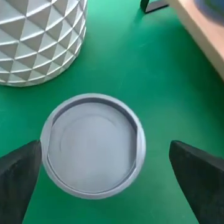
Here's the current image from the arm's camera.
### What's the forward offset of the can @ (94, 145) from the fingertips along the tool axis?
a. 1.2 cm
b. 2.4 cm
a. 1.2 cm

